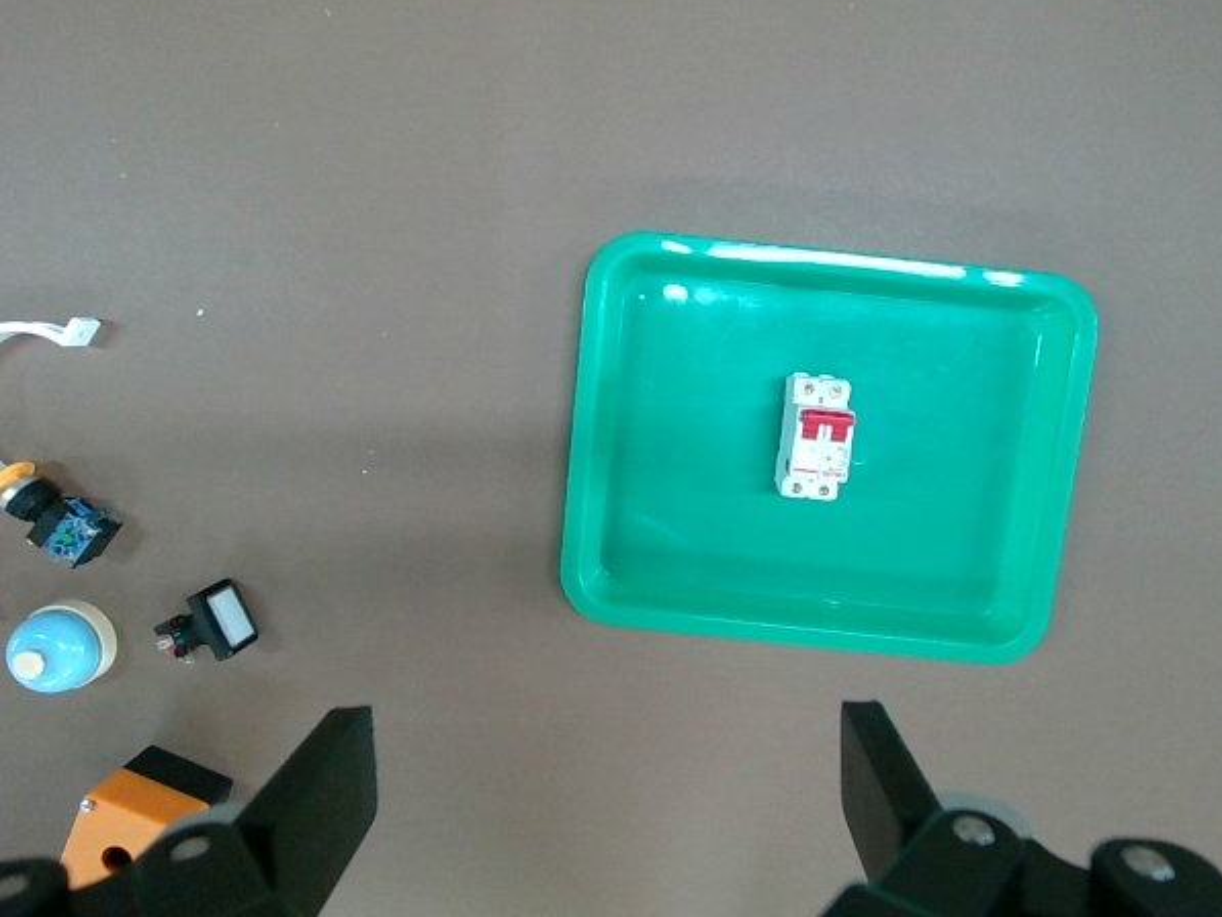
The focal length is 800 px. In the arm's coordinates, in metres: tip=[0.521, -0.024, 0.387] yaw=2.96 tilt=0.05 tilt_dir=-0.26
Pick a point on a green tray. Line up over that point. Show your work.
Green tray: pixel (930, 559)
Spot straight below the gripper: (665, 451)
Error right in the picture ~ 0.184 m
Error up in the picture ~ -0.079 m
Picture right, in the arm's axes = (cos(yaw), sin(yaw)) = (cos(2.96), sin(2.96)) = (-0.984, 0.181)
Picture up, in the arm's axes = (-sin(yaw), cos(yaw)) = (-0.181, -0.984)
Move = error right * picture right + error up * picture up = 0.184 * (-0.984, 0.181) + (-0.079) * (-0.181, -0.984) = (-0.167, 0.111) m
New position = tip + move = (0.521, -0.024) + (-0.167, 0.111) = (0.354, 0.087) m
Length of the move = sqrt((-0.167)**2 + 0.111**2) = 0.201 m
Lined up before moving (within 0.02 m)? 0.201 >= 0.02, so no
